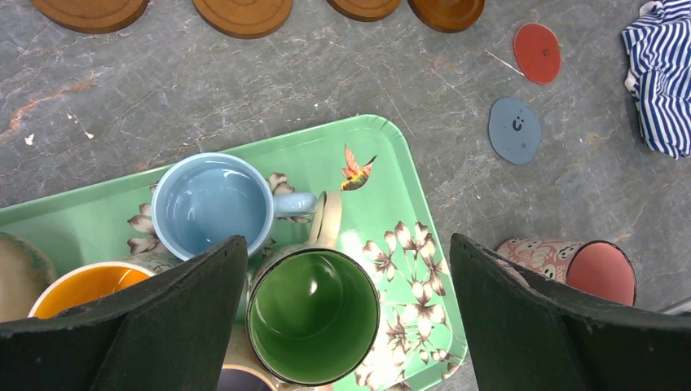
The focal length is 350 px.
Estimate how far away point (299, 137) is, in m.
0.38
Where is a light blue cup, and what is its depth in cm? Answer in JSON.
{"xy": [214, 203], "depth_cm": 35.2}
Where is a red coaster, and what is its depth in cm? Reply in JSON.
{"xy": [536, 45], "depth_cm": 48.8}
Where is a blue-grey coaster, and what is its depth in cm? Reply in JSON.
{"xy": [514, 122], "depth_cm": 46.4}
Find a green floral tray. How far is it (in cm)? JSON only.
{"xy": [87, 224], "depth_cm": 32.5}
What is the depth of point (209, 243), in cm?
34.9
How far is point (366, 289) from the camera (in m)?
0.29
